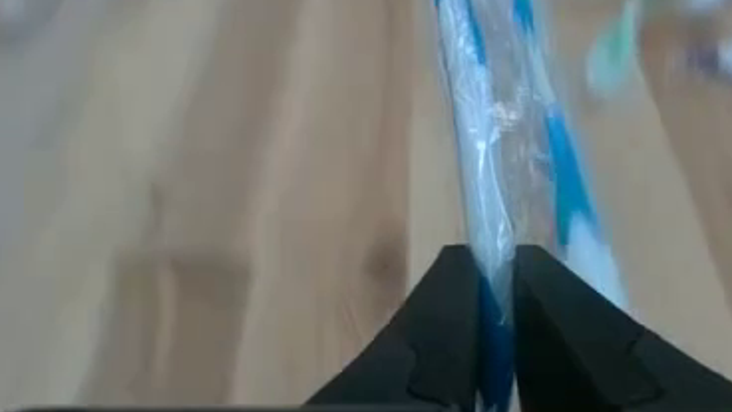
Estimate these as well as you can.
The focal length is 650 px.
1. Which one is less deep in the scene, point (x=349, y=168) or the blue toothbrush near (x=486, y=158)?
The blue toothbrush near (x=486, y=158)
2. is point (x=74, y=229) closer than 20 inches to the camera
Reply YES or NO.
YES
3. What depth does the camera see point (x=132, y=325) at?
180 millimeters
